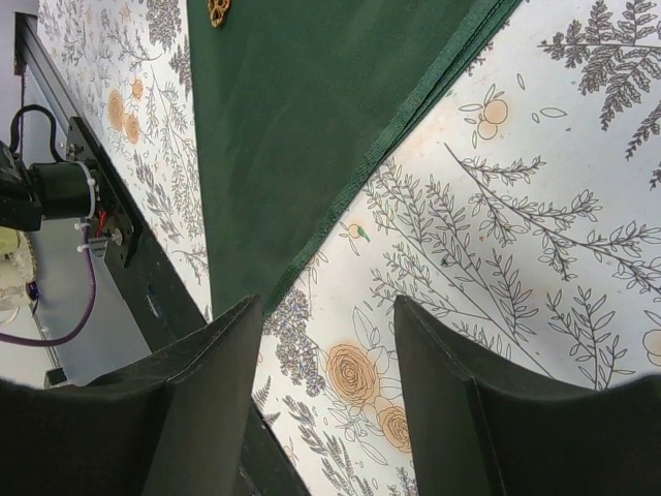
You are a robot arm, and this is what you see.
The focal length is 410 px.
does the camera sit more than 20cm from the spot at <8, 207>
yes
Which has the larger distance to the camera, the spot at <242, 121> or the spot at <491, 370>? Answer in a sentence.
Of the spot at <242, 121> and the spot at <491, 370>, the one farther from the camera is the spot at <242, 121>.
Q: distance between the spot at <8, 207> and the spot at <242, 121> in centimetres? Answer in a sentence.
The real-world distance between the spot at <8, 207> and the spot at <242, 121> is approximately 26.8cm.
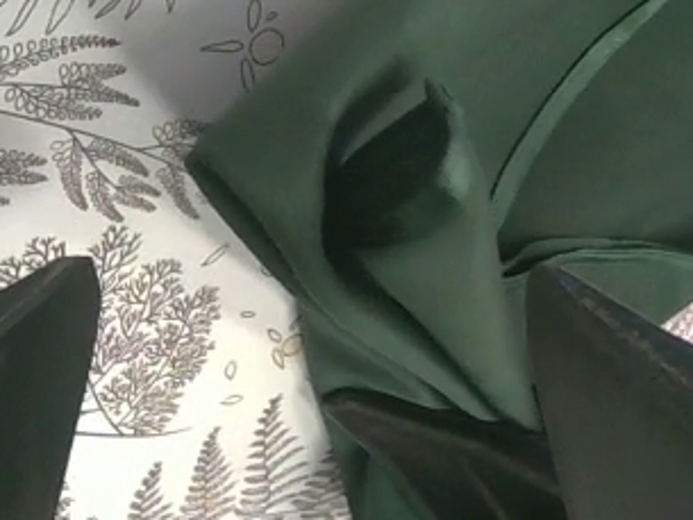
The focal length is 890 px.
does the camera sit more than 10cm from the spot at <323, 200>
yes
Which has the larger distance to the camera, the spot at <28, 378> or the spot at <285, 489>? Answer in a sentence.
Of the spot at <28, 378> and the spot at <285, 489>, the one farther from the camera is the spot at <285, 489>.
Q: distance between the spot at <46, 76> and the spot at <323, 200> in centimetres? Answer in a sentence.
The real-world distance between the spot at <46, 76> and the spot at <323, 200> is approximately 5.3cm.
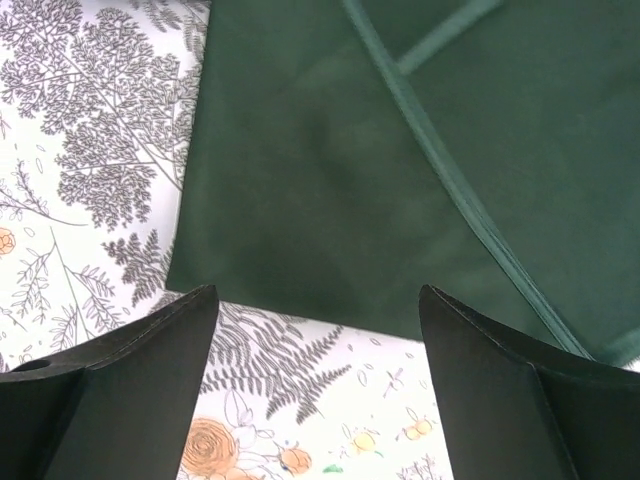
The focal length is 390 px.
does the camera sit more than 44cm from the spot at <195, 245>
no
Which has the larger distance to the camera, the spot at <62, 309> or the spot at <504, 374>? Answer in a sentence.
Of the spot at <62, 309> and the spot at <504, 374>, the one farther from the camera is the spot at <62, 309>.
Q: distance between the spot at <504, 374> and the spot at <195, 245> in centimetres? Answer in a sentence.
The real-world distance between the spot at <504, 374> and the spot at <195, 245> is approximately 17.8cm.
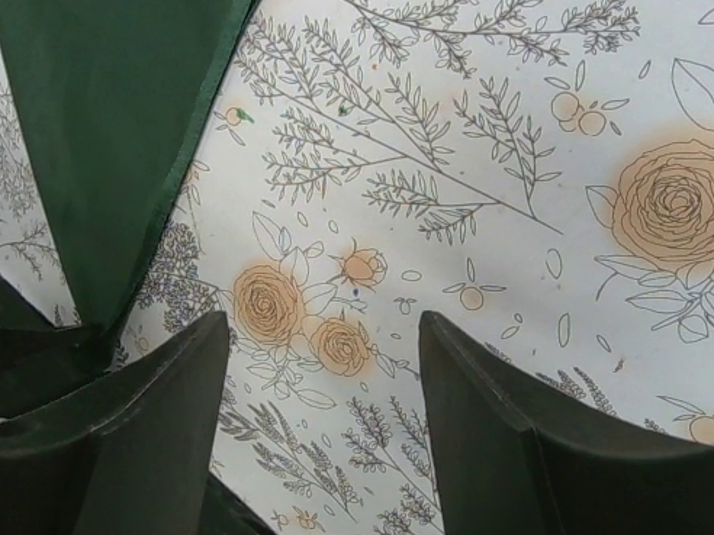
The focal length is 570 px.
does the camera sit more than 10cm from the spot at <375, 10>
yes
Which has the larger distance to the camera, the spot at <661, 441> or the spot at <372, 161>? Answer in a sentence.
Of the spot at <661, 441> and the spot at <372, 161>, the one farther from the camera is the spot at <372, 161>.
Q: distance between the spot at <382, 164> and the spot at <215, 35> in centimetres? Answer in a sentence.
The real-world distance between the spot at <382, 164> and the spot at <215, 35> is approximately 9.8cm.
